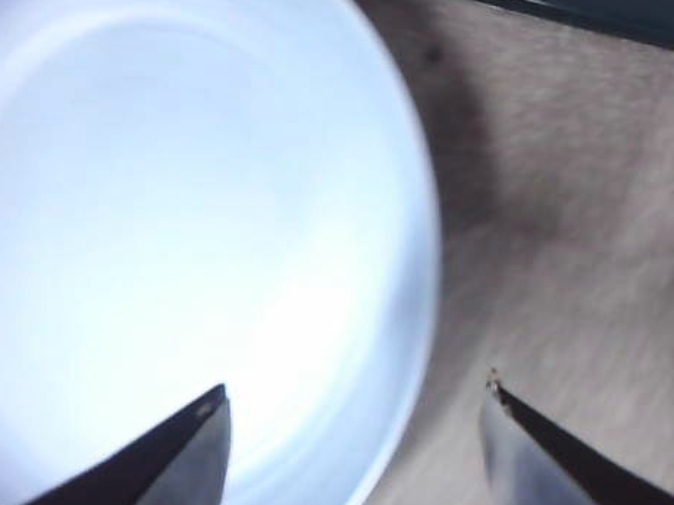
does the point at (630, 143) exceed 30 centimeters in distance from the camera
No.
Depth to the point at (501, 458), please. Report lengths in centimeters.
11.6 centimeters.
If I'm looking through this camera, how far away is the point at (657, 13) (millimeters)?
156 millimeters.
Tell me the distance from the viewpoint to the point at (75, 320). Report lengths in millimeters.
209 millimeters.
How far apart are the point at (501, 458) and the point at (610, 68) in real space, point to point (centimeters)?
10.2 centimeters.
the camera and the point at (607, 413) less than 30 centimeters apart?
Yes.
